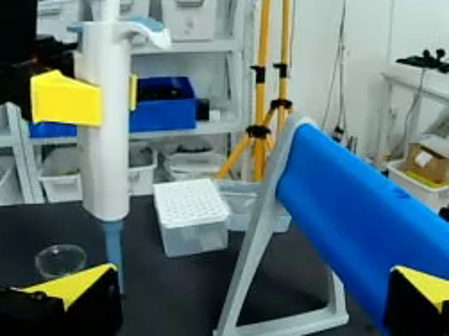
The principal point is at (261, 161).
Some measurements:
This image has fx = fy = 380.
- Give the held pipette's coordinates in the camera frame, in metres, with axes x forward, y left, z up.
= (0.191, 0.082, 0.008)
